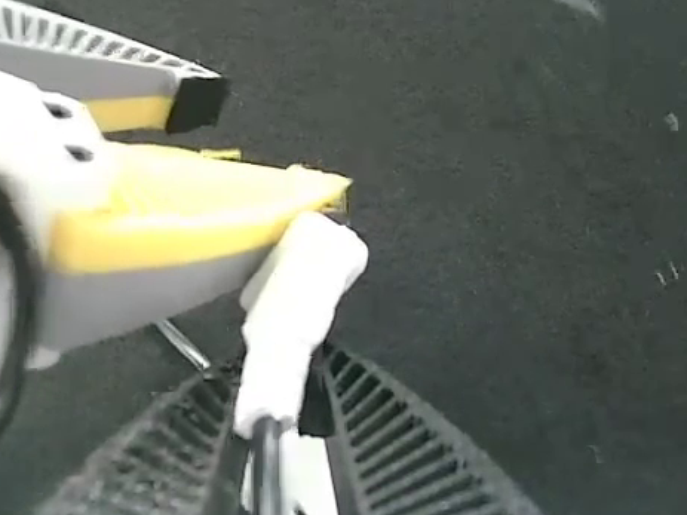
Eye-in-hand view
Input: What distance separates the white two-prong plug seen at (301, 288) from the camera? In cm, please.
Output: 10.6 cm
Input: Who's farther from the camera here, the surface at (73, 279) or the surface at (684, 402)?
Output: The surface at (684, 402)
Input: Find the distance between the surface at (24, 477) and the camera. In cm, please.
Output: 18.8 cm
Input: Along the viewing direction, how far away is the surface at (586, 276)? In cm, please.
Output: 21.6 cm
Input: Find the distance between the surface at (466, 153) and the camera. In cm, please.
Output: 24.4 cm
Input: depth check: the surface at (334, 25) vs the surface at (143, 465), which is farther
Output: The surface at (334, 25)
